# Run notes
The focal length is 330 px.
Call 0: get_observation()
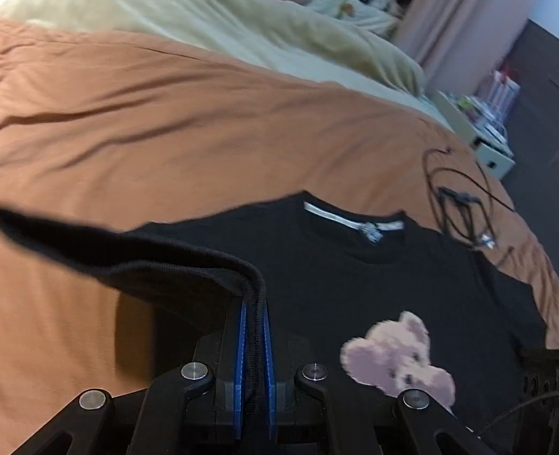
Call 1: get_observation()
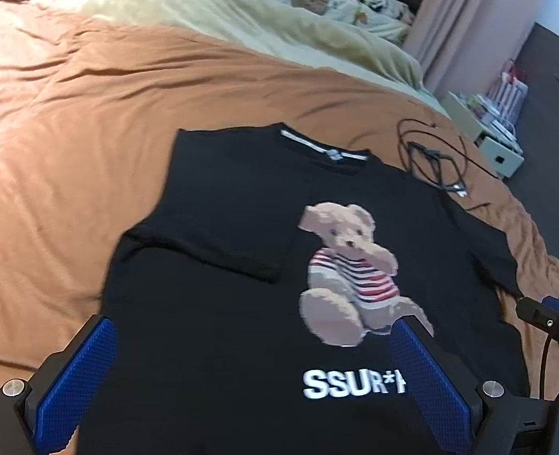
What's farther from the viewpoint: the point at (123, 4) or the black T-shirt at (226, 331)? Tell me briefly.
The point at (123, 4) is deeper.
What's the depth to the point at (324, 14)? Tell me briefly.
I'd estimate 1.254 meters.
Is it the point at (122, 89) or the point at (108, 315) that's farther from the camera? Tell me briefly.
It would be the point at (122, 89).
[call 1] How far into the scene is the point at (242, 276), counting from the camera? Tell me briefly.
That's 0.341 meters.
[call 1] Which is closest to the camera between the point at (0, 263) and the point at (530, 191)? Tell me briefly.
The point at (0, 263) is closest.
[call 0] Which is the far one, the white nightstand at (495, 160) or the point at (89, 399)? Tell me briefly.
The white nightstand at (495, 160) is further away.
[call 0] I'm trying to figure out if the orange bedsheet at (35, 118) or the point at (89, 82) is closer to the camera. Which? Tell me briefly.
It looks like the orange bedsheet at (35, 118) is nearer.
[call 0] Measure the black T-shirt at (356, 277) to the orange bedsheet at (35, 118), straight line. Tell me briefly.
Looks like 0.414 meters.
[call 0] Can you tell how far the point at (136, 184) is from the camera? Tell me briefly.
Depth: 0.317 meters.
